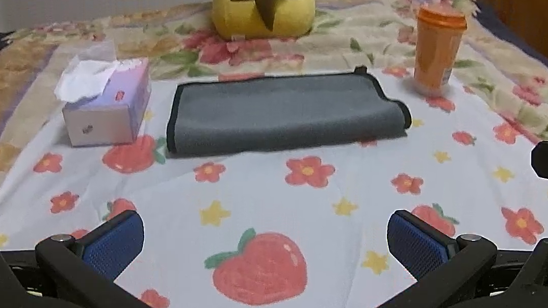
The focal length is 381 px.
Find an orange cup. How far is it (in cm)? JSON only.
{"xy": [438, 51], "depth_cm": 50.8}
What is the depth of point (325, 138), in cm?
43.8
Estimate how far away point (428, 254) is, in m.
0.106
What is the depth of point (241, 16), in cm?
75.6
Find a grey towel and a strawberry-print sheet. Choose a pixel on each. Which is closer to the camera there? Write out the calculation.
Grey towel: at (285, 112), depth ≈ 47.5 cm
Strawberry-print sheet: at (265, 206), depth ≈ 35.2 cm
Comparison: 35.2 < 47.5
Closer to the camera: strawberry-print sheet
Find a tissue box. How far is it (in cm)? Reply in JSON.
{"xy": [109, 107], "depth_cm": 41.6}
